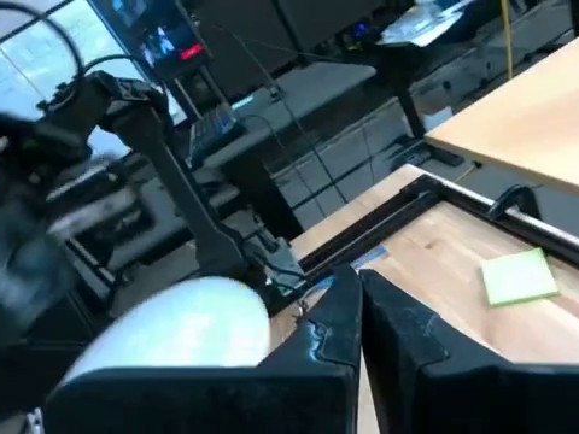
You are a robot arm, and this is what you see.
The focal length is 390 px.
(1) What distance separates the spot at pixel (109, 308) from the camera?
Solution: Somewhere near 2.92 metres.
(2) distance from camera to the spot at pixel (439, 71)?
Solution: Around 3.29 metres.
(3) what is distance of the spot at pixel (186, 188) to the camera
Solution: It's about 0.60 metres away.
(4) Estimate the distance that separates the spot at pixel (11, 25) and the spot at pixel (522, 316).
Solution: Best guess: 2.90 metres.
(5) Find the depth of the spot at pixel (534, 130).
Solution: Roughly 0.74 metres from the viewpoint.
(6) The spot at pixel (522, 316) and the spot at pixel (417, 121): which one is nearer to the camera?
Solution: The spot at pixel (522, 316) is closer.
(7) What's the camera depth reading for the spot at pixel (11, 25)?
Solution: Its depth is about 2.33 metres.
